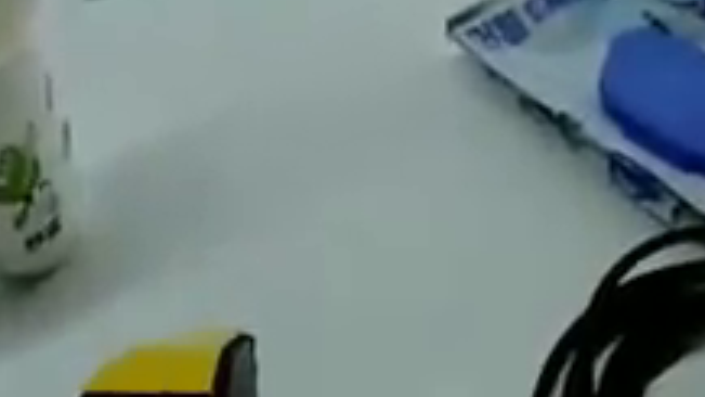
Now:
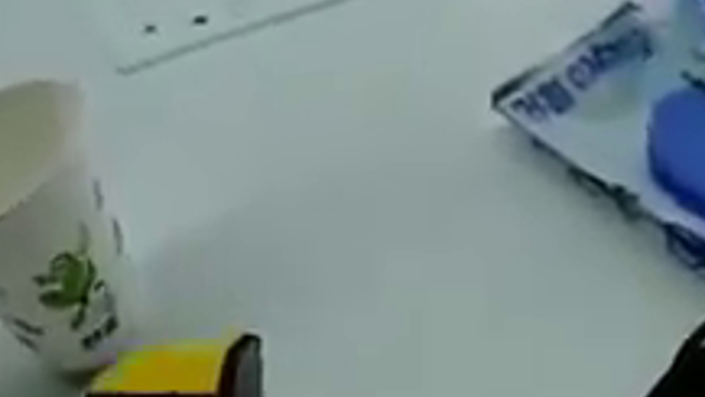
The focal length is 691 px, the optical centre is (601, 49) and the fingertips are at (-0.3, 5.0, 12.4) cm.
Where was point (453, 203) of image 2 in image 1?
[400, 129]
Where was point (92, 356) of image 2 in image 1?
[35, 259]
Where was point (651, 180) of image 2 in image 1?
[600, 112]
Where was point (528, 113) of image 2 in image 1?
[482, 41]
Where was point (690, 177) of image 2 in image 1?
[641, 112]
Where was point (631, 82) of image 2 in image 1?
[589, 18]
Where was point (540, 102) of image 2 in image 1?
[495, 32]
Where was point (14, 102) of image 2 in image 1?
out of view
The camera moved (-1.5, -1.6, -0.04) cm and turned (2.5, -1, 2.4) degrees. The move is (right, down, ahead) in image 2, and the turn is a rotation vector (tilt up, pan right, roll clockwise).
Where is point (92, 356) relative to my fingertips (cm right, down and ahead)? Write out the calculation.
In image 1: (35, 259)
Lens distortion: too large to triangulate
Depth by eye: about 16.2 cm
Right of the camera: about -16.6 cm
Down from the camera: about 10.0 cm
From the fingertips = (right, down, depth) - fingertips = (-16.6, 10.0, 16.2) - (-0.3, 5.0, 12.4) = (-16.3, 5.0, 3.8) cm
Between the fingers? no
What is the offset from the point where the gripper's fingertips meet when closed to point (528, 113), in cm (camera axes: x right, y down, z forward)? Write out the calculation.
In image 1: (482, 41)
Lens distortion: small
With the camera's turn undone = (482, 41) rotated by (-2.5, 1, -2.4) degrees = (495, 76)
Disparity in y = 76 - 113 = -37 px
Pixels from centre = 76 - 49 = 27 px
Depth = (focal length * move down - pixels from centre * move ahead) / disparity = (691 * (-1.6) - 27 * (-0.04)) / (-37) = (-1105.6 - (-1.08)) / (-37) = -1104.52 / (-37) = 29.9 cm
Right of the camera = (x - centre x) * depth / focal length = (528 - 601) * 29.9 / 691 = -3.2 cm
Down from the camera = (y - centre y) * depth / focal length = (113 - 49) * 29.9 / 691 = 2.8 cm
From the fingertips = (right, down, depth) - fingertips = (-3.2, 2.8, 29.9) - (-0.3, 5.0, 12.4) = (-2.9, -2.2, 17.5) cm
Between the fingers? no
